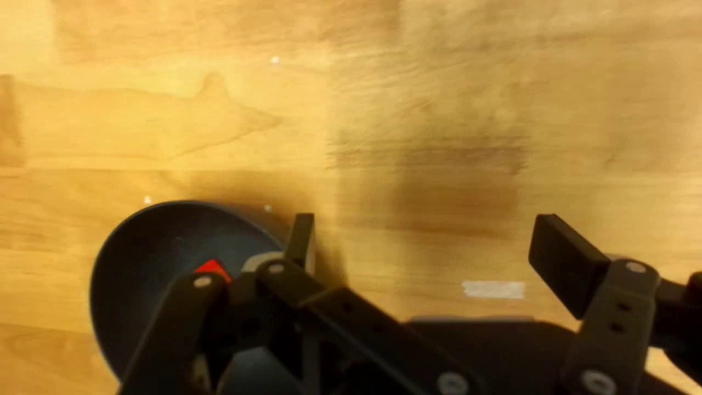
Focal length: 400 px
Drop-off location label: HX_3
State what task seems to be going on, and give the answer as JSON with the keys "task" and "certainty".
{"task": "placing a red object in a dark bowl or picking it out", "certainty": "low"}
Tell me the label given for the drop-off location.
The drop-off location is labelled HX_3.
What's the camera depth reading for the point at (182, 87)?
Roughly 296 mm
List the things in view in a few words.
Gripper, dark bowl, red object, pale strip, wooden surface.
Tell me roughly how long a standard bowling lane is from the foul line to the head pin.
A standard bowling lane is about 60 feet, or roughly 18.3 metres, from the foul line to the head pin.
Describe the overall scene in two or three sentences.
A black robotic gripper with its jaws open hangs over a wooden surface. A dark round bowl sits at the lower left, partly hidden by the gripper, with something red visible by it. A short pale strip lies on the wood between the jaws.
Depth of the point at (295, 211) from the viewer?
Roughly 295 mm
